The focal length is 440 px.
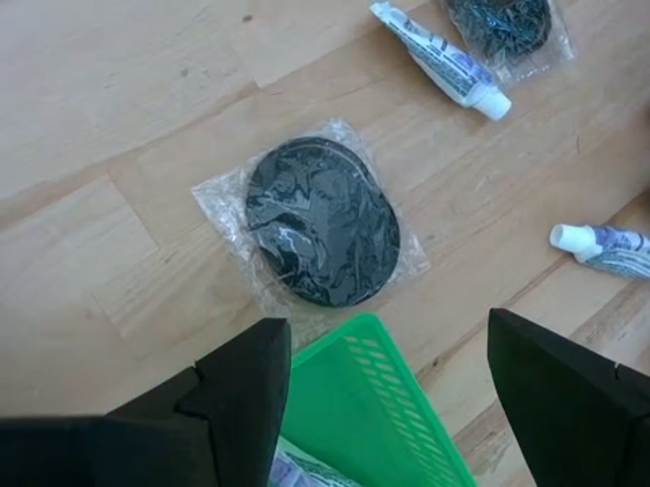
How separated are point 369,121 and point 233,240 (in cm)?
10.5

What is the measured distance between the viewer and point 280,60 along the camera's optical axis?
0.250 metres

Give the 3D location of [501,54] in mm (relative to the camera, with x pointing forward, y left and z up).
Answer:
(273, -112, 120)

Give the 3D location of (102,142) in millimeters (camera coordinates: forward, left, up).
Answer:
(228, 113, 51)

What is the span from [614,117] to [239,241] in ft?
0.898

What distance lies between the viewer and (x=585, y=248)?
0.272 meters

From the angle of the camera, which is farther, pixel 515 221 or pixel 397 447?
pixel 515 221

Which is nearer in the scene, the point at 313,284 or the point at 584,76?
the point at 313,284

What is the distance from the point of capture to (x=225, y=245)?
23.9 cm

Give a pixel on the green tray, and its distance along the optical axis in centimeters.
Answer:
[363, 386], 24.9 centimeters

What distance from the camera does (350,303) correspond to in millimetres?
246

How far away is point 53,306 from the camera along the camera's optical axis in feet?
0.723

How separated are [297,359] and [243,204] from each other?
0.092 m

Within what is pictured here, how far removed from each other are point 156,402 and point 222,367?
14mm

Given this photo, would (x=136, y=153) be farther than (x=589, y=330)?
No

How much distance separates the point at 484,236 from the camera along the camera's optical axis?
273 millimetres

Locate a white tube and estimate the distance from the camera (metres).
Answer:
(304, 468), 0.223 metres

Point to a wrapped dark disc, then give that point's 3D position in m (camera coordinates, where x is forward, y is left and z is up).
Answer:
[322, 219], at (0.244, 0.001, 0.013)

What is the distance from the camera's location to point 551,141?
0.288m

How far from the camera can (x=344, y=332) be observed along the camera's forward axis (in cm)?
19.4
